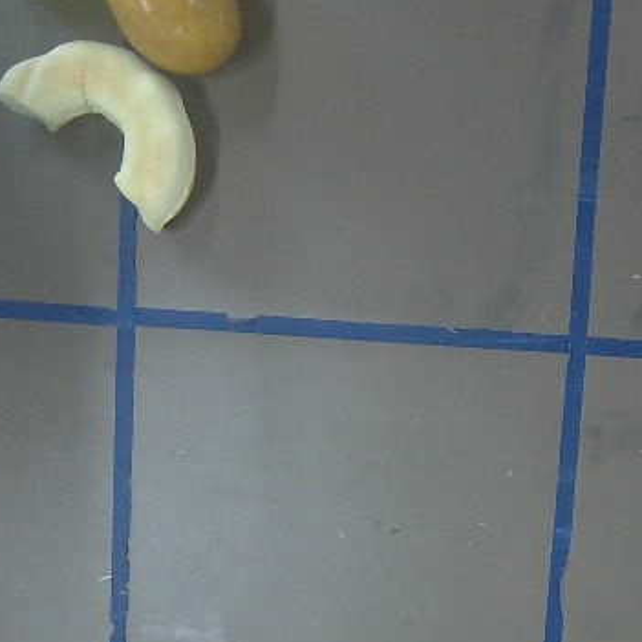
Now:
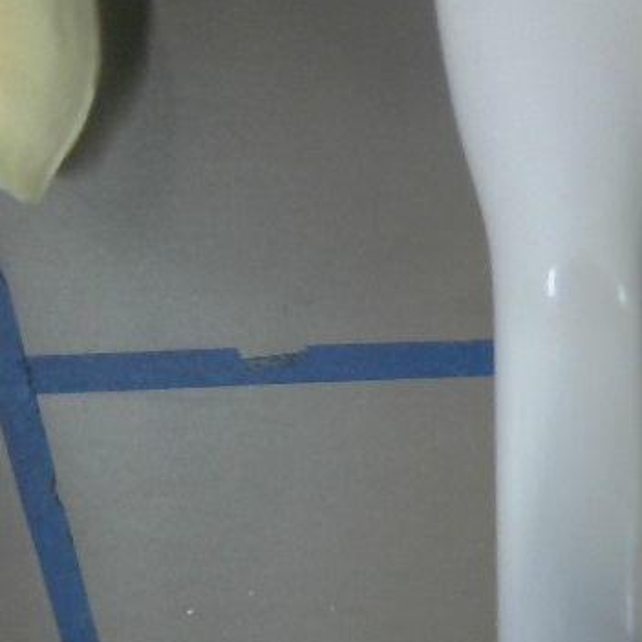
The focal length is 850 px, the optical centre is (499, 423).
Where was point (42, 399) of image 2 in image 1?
[138, 330]
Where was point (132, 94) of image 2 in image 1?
[203, 203]
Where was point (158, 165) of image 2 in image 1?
[208, 232]
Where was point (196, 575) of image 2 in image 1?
[187, 433]
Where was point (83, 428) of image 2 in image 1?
[152, 347]
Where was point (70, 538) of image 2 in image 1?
[132, 404]
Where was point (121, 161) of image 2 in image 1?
[193, 229]
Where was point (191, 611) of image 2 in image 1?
[181, 455]
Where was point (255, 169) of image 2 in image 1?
[246, 236]
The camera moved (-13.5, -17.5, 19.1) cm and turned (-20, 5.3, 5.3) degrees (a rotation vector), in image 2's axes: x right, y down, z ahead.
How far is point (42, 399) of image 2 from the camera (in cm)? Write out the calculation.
Same point in image 1: (138, 330)
Lens distortion: small
Corrected for the turn = (138, 330) rotated by (20, -5.3, -5.3) degrees = (-27, 36)
Parallax in y = 36 − 399 = -363 px
Pixels from centre = 36 − 423 = -387 px
Depth = (focal length × move down − pixels from centre × move ahead) / parallax = (850 × (-17.5) − (-387) × 19.1) / (-363) = (-14875 − (-7391.7)) / (-363) = -7483.3 / (-363) = 20.6 cm
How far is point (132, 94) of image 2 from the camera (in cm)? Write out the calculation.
Same point in image 1: (203, 203)
Lens distortion: small
Corrected for the turn = (203, 203) rotated by (20, -5.3, -5.3) degrees = (11, -139)
Parallax in y = -139 − 94 = -233 px
Pixels from centre = -139 − 423 = -562 px
Depth = (focal length × move down − pixels from centre × move ahead) / parallax = (850 × (-17.5) − (-562) × 19.1) / (-233) = (-14875 − (-10734.2)) / (-233) = -4140.8 / (-233) = 17.8 cm
